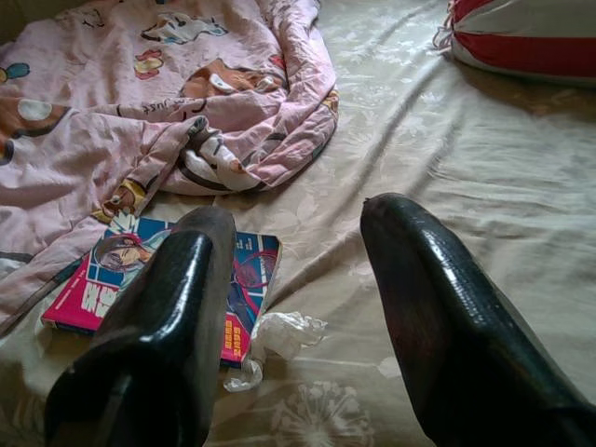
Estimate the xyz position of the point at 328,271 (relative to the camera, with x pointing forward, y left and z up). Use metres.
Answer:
(0.431, -0.037, -0.056)

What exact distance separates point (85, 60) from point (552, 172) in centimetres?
91.5

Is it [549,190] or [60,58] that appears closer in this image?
[549,190]

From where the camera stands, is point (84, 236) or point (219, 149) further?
point (219, 149)

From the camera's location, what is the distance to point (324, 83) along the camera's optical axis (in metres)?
0.644

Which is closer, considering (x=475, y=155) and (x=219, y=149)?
(x=219, y=149)

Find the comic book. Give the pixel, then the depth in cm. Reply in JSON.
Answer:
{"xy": [117, 264], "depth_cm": 42.2}

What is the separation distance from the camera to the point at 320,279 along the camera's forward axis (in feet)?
1.389

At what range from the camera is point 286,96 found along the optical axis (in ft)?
2.230

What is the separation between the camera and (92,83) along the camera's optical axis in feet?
2.386

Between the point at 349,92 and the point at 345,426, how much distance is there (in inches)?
23.29

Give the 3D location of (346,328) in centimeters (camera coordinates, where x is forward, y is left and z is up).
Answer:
(38.4, -5.3, -10.9)

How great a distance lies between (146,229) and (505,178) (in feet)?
1.654

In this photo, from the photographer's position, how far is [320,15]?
1037 millimetres

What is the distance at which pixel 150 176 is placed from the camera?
0.497 metres

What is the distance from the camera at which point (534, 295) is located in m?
0.409

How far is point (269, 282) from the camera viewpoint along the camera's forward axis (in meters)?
0.405

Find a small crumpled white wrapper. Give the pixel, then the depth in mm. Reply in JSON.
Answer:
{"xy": [278, 333], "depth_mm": 353}

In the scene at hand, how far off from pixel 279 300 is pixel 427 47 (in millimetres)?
747
